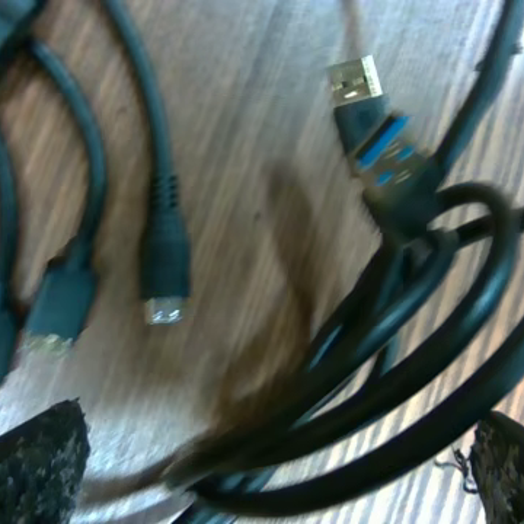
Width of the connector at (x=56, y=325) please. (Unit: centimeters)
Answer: 1.4 cm.
